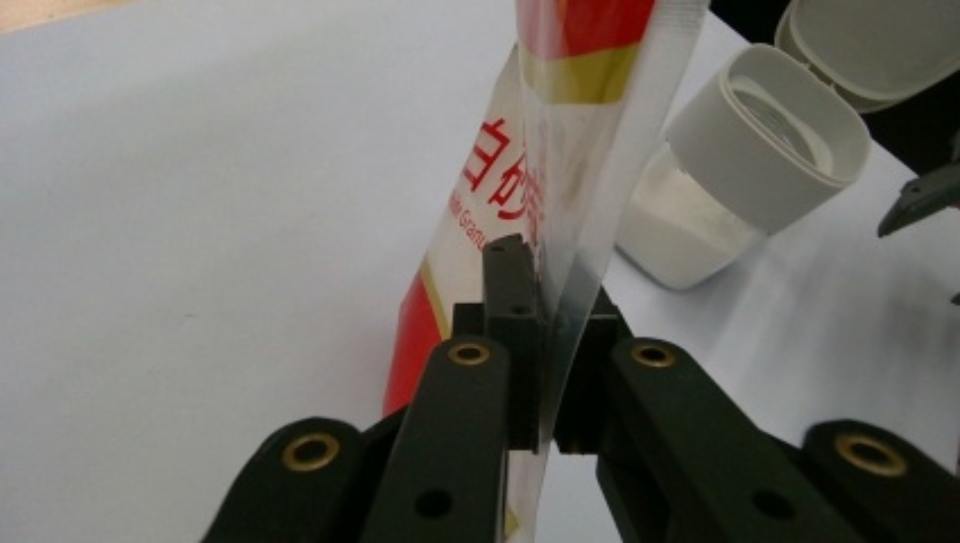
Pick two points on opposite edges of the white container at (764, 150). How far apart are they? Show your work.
Actual size: about 6.9 cm
Opposite edges: (674, 117), (785, 228)
Size in pixels = sqrt((785 - 674)^2 + (228 - 117)^2) = 157 px
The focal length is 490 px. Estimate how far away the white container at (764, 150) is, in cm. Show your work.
Distance = focal length * actual size / size in pixels = 490 * 6.9 / 157 = 21.5 cm
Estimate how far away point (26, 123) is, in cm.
20.2
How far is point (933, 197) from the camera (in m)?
0.205
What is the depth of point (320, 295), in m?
0.210
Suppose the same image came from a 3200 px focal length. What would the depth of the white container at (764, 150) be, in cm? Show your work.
Distance = focal length * actual size / size in pixels = 3200 * 6.9 / 157 = 140.6 cm
